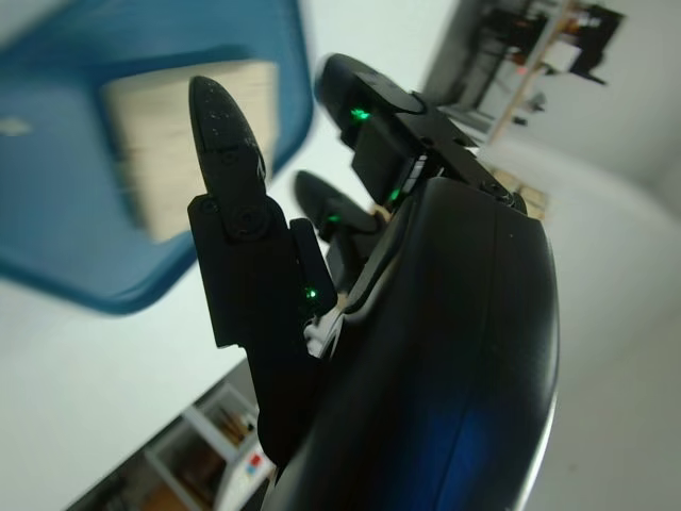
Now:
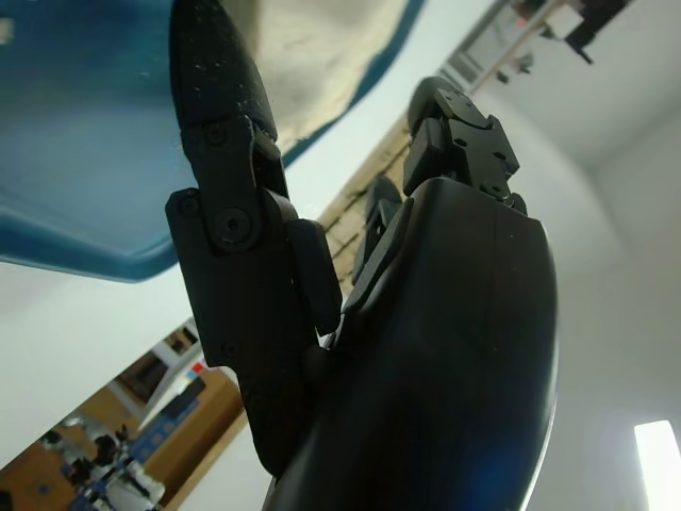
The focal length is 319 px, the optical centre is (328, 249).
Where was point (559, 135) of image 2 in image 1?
[598, 158]
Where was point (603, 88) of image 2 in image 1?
[628, 103]
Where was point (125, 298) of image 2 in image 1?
[124, 345]
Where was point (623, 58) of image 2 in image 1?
[637, 70]
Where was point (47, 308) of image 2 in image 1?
[46, 342]
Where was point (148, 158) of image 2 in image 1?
[98, 203]
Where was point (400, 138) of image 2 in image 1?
hidden
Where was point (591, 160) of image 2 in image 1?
[643, 173]
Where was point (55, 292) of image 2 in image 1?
[50, 326]
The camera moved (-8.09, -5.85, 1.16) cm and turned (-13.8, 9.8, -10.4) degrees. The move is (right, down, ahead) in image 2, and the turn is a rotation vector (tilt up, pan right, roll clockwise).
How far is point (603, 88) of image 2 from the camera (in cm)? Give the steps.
Same point in image 1: (628, 103)
Lens distortion: too large to triangulate
Depth ≈ 326.7 cm
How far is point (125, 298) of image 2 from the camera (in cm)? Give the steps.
Same point in image 1: (124, 345)
Lens distortion: small
Without the rotation = (124, 345) rotated by (13.8, -9.8, 10.4) degrees = (36, 226)
Parallax in x = 36 - 125 = -89 px
Pixels from centre = 36 - 328 = -292 px
Depth = (focal length × move right - pixels from centre × move ahead) / parallax = (319 × (-8.09) - (-292) × 1.16) / (-89) = (-2580.71 - (-338.72)) / (-89) = -2241.99 / (-89) = 25.2 cm
